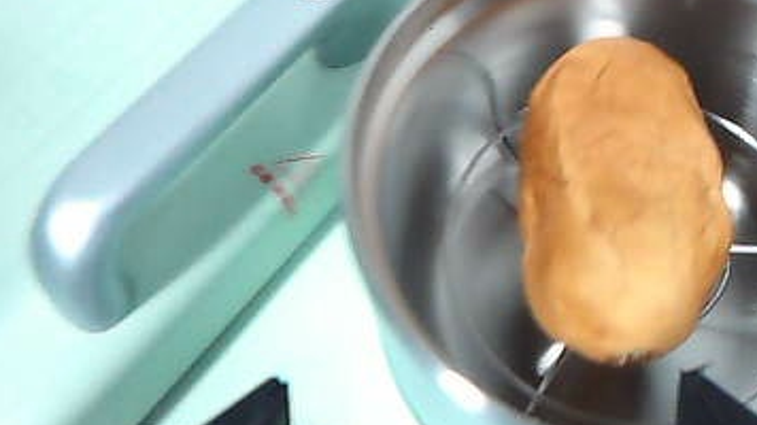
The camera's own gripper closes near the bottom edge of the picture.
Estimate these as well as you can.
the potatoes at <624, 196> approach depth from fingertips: 0.11 metres
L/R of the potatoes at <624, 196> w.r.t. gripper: right
